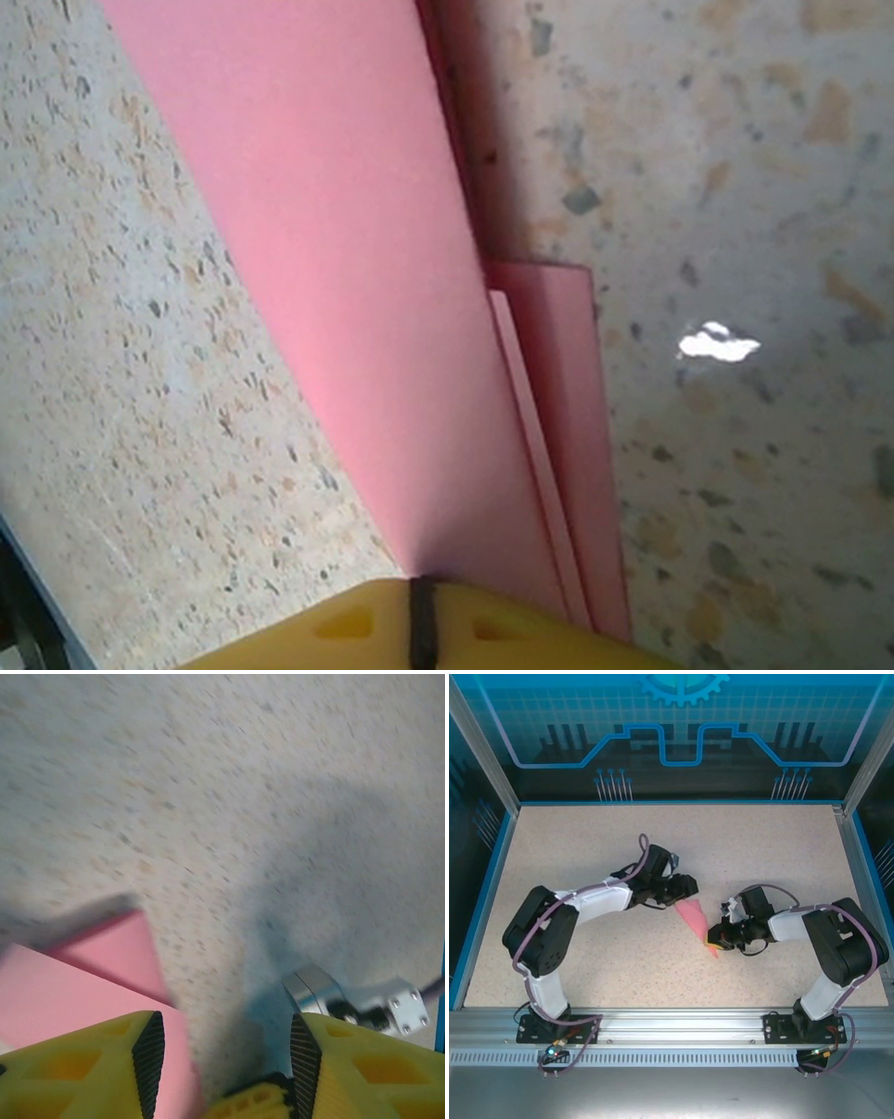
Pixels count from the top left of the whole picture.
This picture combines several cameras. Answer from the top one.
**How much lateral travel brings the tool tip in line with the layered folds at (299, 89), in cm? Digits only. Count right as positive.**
-1.2

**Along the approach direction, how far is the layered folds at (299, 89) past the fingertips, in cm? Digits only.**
1.6

